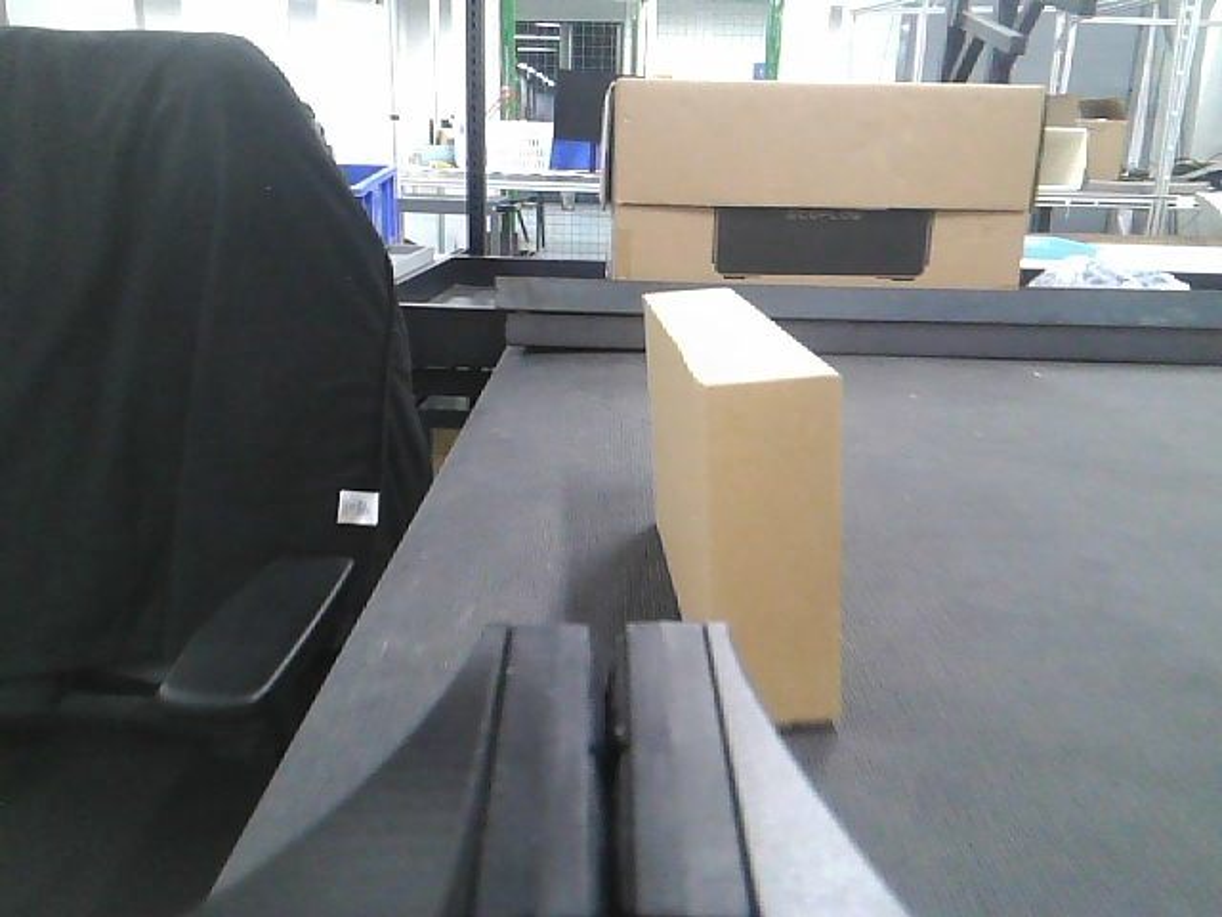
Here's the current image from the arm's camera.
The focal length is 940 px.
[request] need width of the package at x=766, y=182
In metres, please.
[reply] 0.21 metres
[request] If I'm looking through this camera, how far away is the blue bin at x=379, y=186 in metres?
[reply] 1.76 metres
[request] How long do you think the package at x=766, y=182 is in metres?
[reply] 0.47 metres
